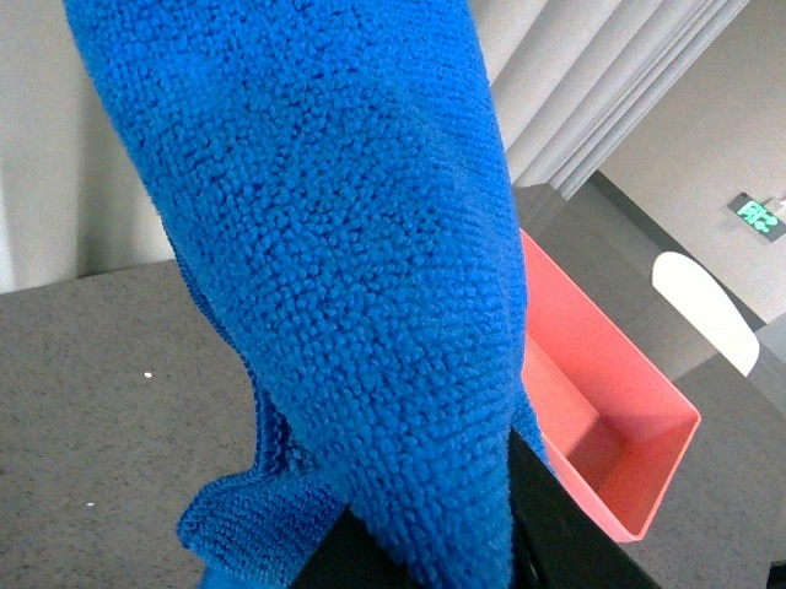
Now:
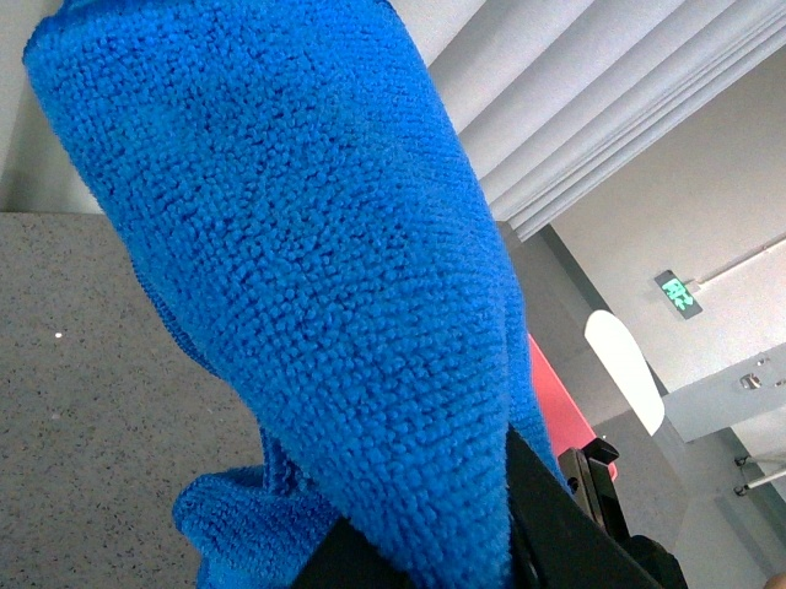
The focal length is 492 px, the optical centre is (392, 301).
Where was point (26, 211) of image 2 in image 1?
[102, 272]
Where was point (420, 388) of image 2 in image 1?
moved
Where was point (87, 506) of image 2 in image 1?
hidden
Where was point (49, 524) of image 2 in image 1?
[173, 538]
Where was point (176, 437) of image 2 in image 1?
hidden
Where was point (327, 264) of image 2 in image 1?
moved
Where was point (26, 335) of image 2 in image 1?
[123, 380]
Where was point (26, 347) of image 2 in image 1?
[125, 391]
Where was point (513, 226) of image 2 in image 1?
[556, 185]
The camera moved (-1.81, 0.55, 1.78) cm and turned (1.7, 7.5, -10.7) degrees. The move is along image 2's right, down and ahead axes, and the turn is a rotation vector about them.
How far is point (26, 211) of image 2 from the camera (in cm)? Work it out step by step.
In image 1: (102, 272)
Lens distortion: small
Without the rotation = (102, 272) rotated by (-1.7, -7.5, 10.7) degrees = (19, 220)
Disparity in y = 220 - 211 = 9 px, too small to triangulate
Depth ~ 42.6 cm
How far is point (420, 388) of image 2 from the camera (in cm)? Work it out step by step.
In image 1: it moved, so can't triangulate
Depth ~ 6.6 cm
